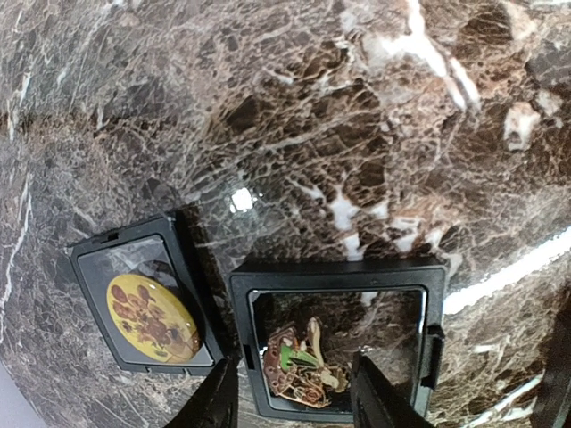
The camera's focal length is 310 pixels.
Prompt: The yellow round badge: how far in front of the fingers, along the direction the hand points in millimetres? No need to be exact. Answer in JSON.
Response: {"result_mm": 16}

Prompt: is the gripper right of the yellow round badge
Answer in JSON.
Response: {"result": true}

